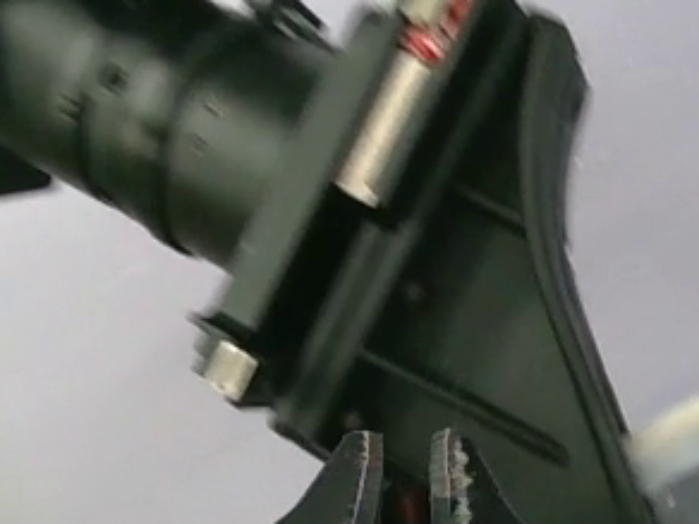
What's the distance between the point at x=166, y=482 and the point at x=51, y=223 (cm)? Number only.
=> 20.0
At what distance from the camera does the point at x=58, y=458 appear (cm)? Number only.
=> 66.5
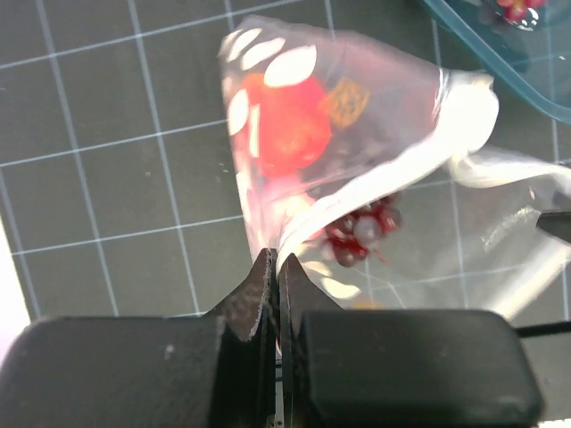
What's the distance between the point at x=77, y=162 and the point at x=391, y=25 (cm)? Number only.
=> 38.3
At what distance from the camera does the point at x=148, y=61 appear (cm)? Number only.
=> 38.5
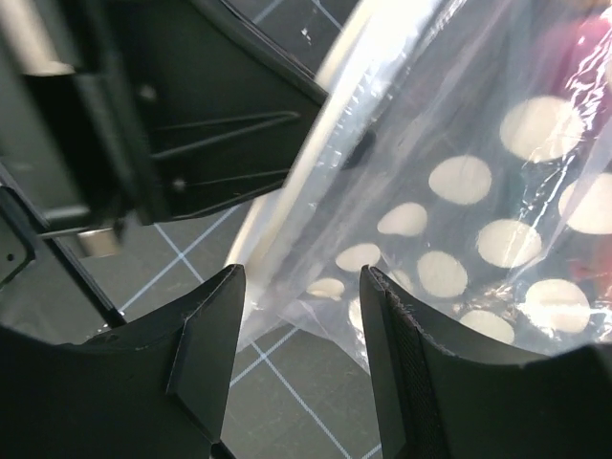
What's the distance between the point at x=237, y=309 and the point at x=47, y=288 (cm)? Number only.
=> 26.5
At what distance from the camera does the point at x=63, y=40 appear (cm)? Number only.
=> 7.5
